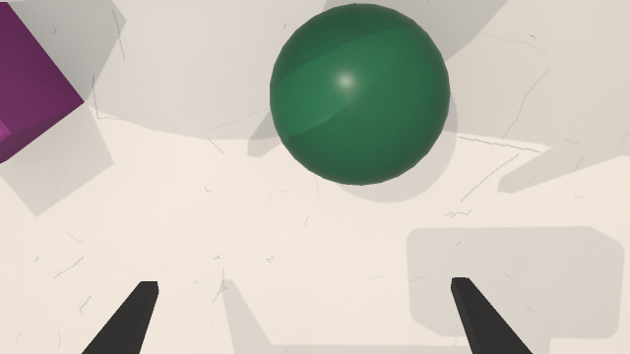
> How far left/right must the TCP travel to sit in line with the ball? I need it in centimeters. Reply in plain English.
Close to 1.2 cm to the right.
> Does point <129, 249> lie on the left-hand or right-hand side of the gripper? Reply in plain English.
Left, judging by the image.
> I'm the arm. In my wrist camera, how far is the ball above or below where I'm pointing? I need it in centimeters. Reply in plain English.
About 5.6 cm up.
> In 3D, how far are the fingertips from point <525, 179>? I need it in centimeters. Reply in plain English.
Estimated at 7.4 cm.
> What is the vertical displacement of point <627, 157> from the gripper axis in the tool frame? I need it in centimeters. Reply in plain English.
Target offset 2.5 cm up.
